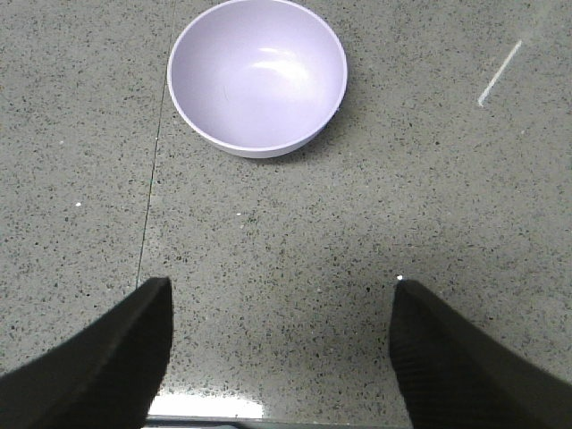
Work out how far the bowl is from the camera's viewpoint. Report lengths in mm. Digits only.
380

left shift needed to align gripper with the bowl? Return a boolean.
true

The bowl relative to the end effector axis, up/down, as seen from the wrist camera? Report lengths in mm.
up by 37

